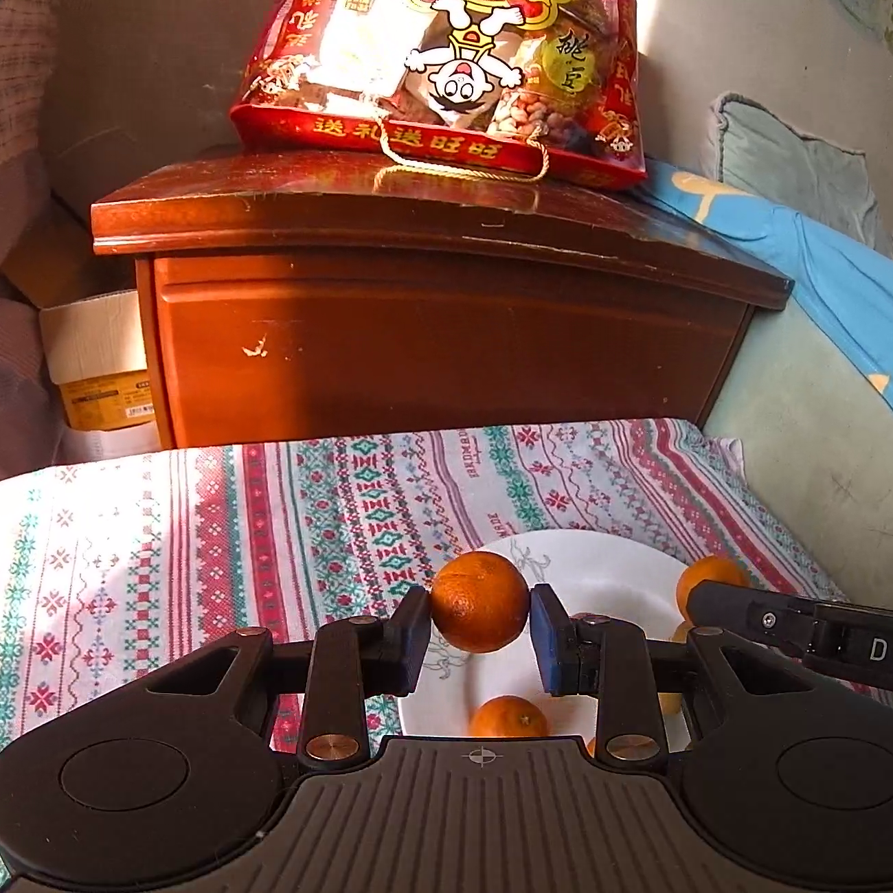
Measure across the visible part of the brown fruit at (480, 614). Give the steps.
Actual size ≈ 2.9 cm
Endpoints: (480, 551), (480, 652)
Size in the image = 652 - 551 = 101 px
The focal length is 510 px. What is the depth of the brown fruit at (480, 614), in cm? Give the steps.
Depth = focal length · actual size / size in the image = 510 · 2.9 / 101 = 14.6 cm
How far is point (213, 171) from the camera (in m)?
0.264
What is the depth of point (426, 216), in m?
0.243
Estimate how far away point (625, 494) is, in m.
0.354
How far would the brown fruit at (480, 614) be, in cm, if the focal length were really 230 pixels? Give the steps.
Depth = focal length · actual size / size in the image = 230 · 2.9 / 101 = 6.6 cm
